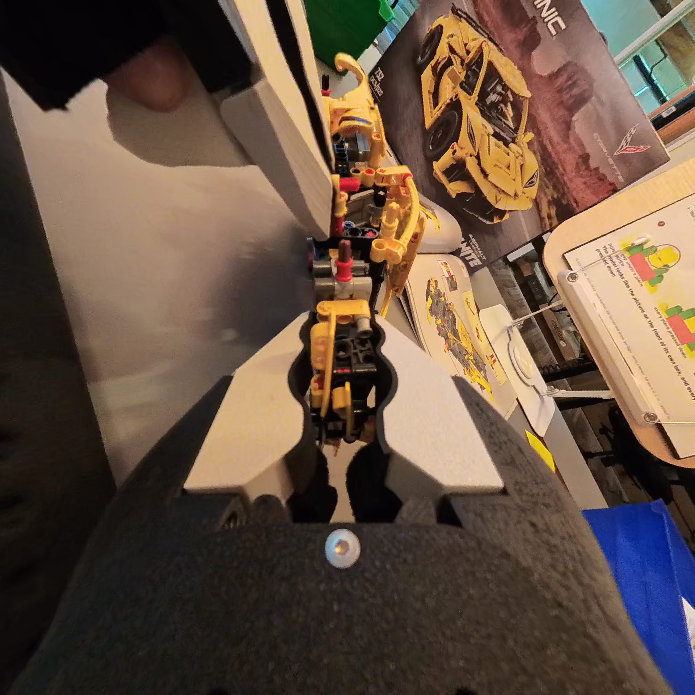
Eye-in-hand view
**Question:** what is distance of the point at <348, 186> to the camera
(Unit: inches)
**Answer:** 4.7 inches

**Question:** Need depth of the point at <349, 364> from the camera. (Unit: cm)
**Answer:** 11.0 centimetres

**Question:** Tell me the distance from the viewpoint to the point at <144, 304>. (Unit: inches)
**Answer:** 6.4 inches

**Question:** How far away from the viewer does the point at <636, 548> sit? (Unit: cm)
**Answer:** 33.6 centimetres

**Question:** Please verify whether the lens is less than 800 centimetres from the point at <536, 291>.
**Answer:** yes

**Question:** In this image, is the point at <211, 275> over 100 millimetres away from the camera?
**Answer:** yes

